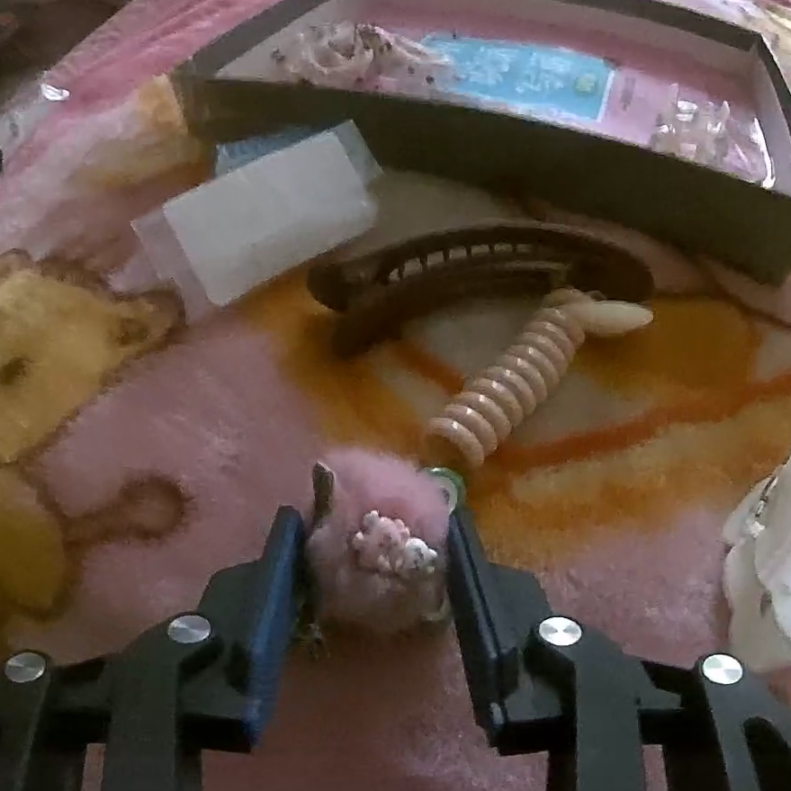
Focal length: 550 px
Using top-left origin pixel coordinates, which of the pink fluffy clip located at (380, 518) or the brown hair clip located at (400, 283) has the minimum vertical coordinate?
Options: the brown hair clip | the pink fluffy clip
the brown hair clip
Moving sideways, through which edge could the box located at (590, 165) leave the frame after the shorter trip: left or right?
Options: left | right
right
